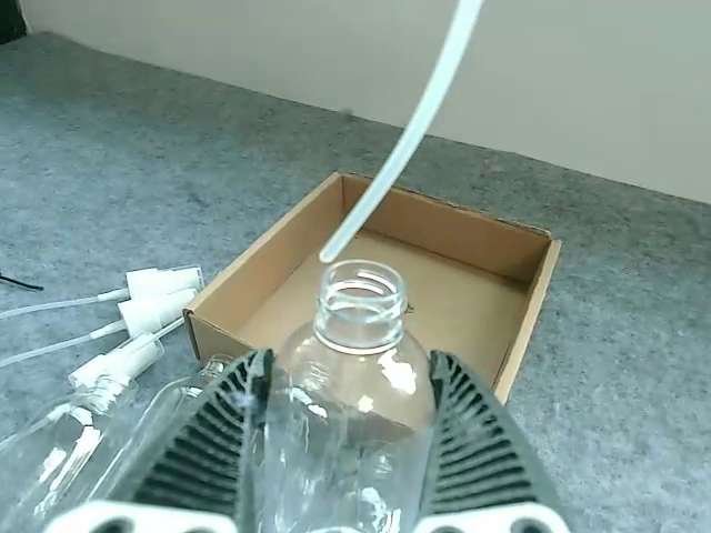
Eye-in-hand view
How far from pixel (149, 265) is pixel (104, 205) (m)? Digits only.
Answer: 0.083
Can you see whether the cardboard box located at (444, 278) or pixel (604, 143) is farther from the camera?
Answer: pixel (604, 143)
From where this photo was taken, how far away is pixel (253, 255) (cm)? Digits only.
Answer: 27.4
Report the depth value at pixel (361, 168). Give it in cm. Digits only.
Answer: 42.7
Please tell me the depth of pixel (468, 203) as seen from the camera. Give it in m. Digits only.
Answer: 0.395
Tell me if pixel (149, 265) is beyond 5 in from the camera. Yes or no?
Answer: yes
